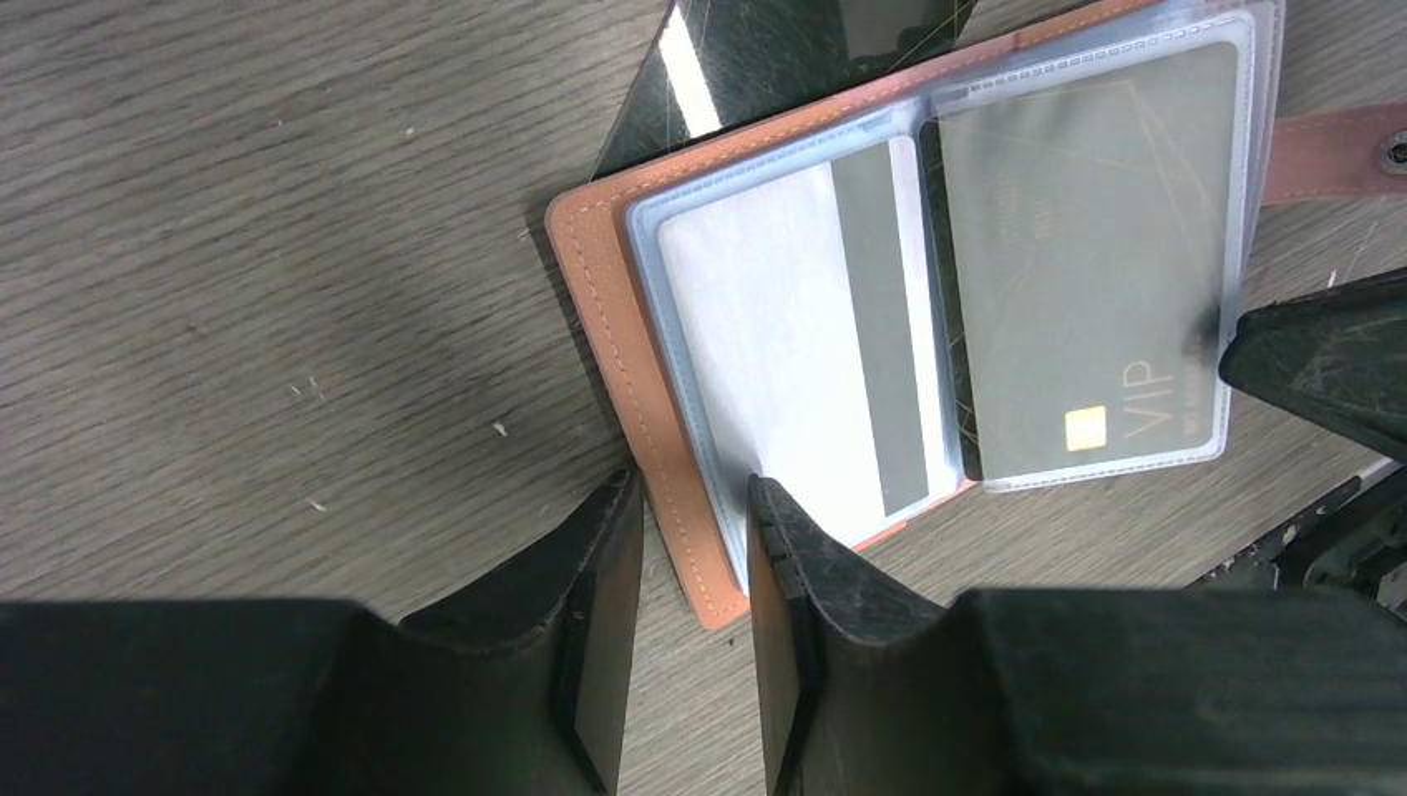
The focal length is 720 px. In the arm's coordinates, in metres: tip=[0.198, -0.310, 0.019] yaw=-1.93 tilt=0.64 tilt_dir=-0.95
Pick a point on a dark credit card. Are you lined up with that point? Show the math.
Dark credit card: pixel (1079, 249)
Where the gripper would land, going straight down: (685, 485)
Gap right in the picture ≈ 0.075 m
Gap up in the picture ≈ 0.048 m
Picture right, in the arm's axes = (cos(yaw), sin(yaw)) = (cos(-1.93), sin(-1.93)) = (-0.352, -0.936)
Picture up, in the arm's axes = (-sin(yaw), cos(yaw)) = (0.936, -0.352)
Move = gap right · picture right + gap up · picture up = 0.075 · (-0.352, -0.936) + 0.048 · (0.936, -0.352) = (0.019, -0.087) m
New position = tip + move = (0.198, -0.310) + (0.019, -0.087) = (0.217, -0.397) m
Length of the move = √(0.019² + (-0.087)²) = 0.089 m
Lined up (within 0.02 m)? 0.089 ≥ 0.02, so no
